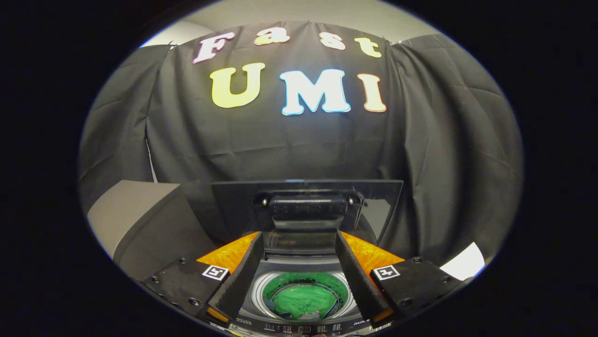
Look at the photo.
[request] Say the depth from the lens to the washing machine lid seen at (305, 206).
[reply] 230 mm
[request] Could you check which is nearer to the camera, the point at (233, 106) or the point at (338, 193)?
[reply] the point at (338, 193)
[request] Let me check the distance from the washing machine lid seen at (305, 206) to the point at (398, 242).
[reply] 1001 mm
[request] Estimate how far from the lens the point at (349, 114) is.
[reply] 765 mm
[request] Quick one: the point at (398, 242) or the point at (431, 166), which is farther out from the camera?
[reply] the point at (398, 242)
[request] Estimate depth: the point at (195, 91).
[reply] 596 mm
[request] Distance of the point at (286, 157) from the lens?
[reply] 814 mm
